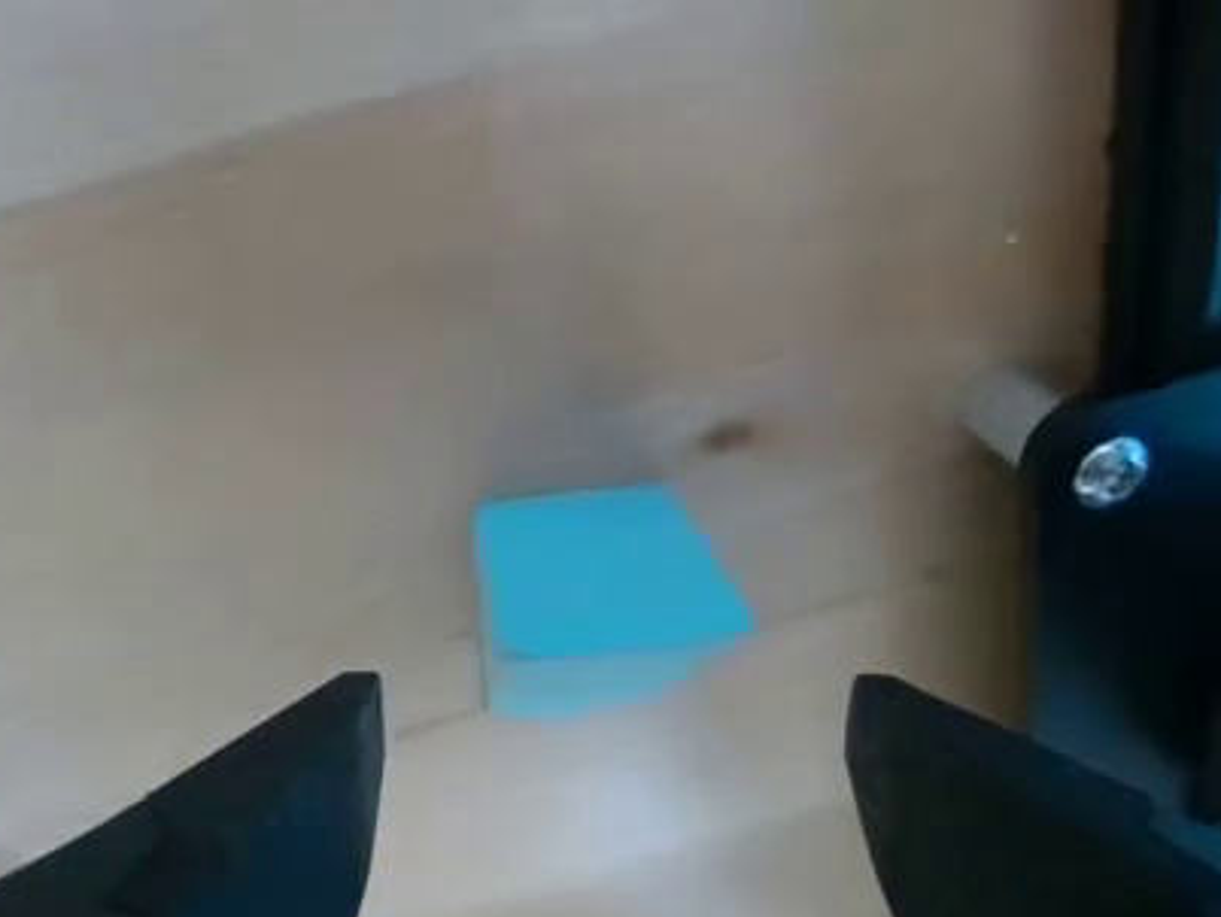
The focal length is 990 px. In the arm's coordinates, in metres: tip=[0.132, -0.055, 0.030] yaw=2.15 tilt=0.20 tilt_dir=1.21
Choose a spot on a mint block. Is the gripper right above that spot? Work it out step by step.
Mint block: at (599, 599)
Going straight down, the gripper lands at: (595, 587)
Error right in the image ~ -0.001 m
Error up in the image ~ 0.001 m
Image right, in the arm's axes = (cos(yaw), sin(yaw)) = (cos(2.15), sin(2.15)) = (-0.547, 0.837)
Image up, in the arm's axes = (-sin(yaw), cos(yaw)) = (-0.837, -0.547)
Move = error right * image right + error up * image up = -0.001 * (-0.547, 0.837) + 0.001 * (-0.837, -0.547) = (0.000, -0.001) m
New position = tip + move = (0.132, -0.055) + (0.000, -0.001) = (0.132, -0.056) m
Length of the move = sqrt(0.000**2 + (-0.001)**2) = 0.001 m
Lined up (within 0.02 m)? 0.001 < 0.02, so yes
